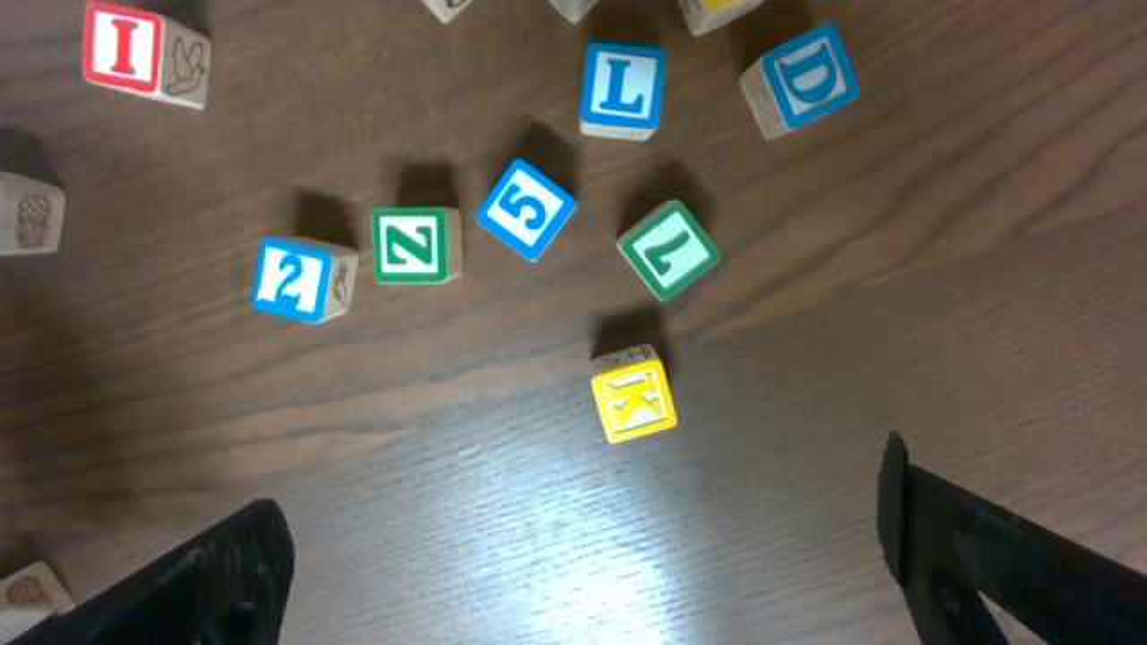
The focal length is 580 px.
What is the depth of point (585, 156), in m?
0.257
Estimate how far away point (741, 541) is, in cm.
28.6
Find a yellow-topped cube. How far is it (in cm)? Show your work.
Position in the image: (631, 384)
Opposite edges: (621, 352), (643, 435)
Apparent size = sqrt((643 - 621)**2 + (435 - 352)**2) = 86 px
Physical size ~ 3.6 cm
Depth = focal length * physical size / apparent size = 580 * 3.6 / 86 = 24.3 cm
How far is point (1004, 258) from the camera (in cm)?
26.3
